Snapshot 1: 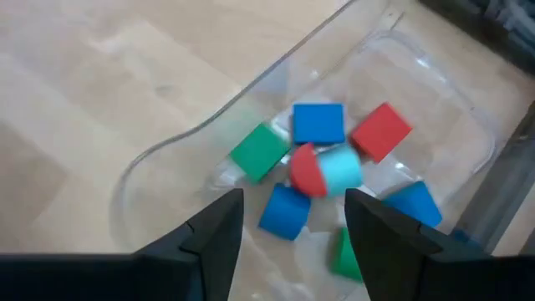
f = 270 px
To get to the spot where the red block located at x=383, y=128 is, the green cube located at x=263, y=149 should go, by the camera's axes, 9.1 cm right, 1.5 cm up and 0.3 cm forward.
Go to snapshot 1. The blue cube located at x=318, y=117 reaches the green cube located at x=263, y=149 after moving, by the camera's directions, 4.2 cm left, 2.4 cm down and 0.3 cm back.
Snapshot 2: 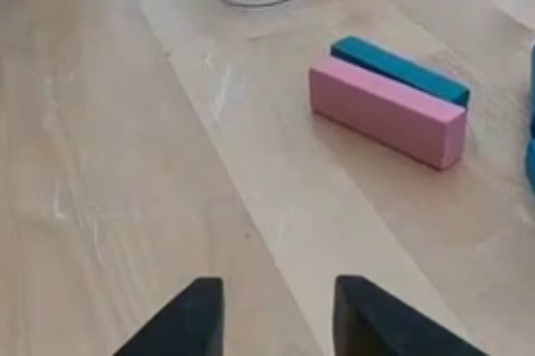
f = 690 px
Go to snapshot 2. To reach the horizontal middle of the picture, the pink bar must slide left.
